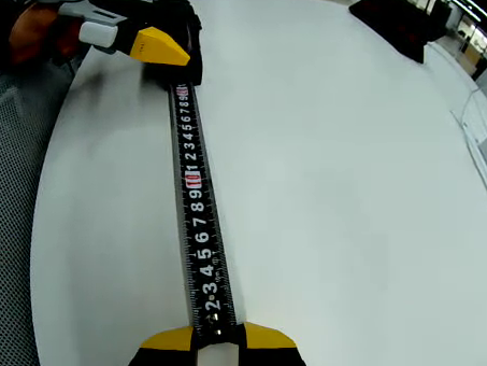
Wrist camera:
[request] Is the tape measure's width under 0.99cm?
[reply] No.
